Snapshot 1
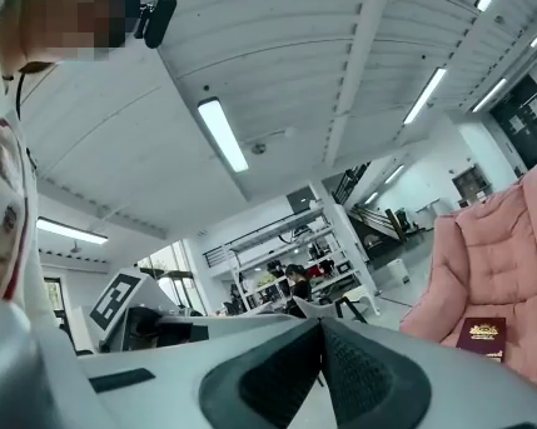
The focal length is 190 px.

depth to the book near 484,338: 0.3 m
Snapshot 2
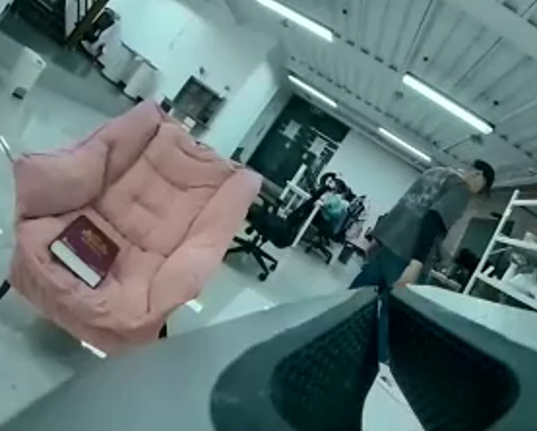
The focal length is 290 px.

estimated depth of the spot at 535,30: 1.3 m
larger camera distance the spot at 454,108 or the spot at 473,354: The spot at 454,108
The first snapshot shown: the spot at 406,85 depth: 2.3 m
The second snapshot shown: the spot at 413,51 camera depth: 2.8 m
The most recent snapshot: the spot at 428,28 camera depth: 2.2 m
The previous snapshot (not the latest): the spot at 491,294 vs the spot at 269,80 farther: The spot at 269,80
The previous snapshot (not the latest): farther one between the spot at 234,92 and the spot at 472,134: The spot at 472,134
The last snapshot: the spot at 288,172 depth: 5.1 m
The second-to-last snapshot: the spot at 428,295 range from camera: 0.6 m
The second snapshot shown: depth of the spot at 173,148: 1.3 m
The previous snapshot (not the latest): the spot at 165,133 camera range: 2.1 m
